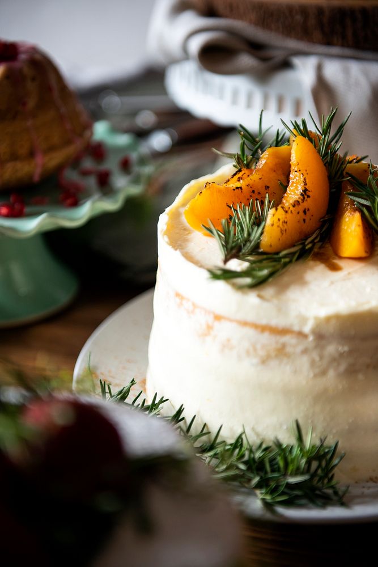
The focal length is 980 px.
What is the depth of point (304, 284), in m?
0.48
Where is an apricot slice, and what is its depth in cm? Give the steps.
Location: (298, 201)
Endpoints: (280, 250), (315, 149)
Apparent span = √((315 − 280)² + (250 − 149)²) = 107 px
Real span ≈ 5.4 cm
Distance from the camera = focal length × real span ÷ apparent span = 980 × 5.4 ÷ 107 = 49.5 cm
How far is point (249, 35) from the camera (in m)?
0.69
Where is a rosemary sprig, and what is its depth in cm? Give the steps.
Location: (260, 460)
Endpoints: (102, 392), (345, 492)
Apparent span = √((345 − 102)² + (492 − 392)²) = 263 px
Real span ≈ 12.8 cm
Distance from the camera = focal length × real span ÷ apparent span = 980 × 12.8 ÷ 263 = 47.7 cm
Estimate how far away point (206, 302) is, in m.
0.49
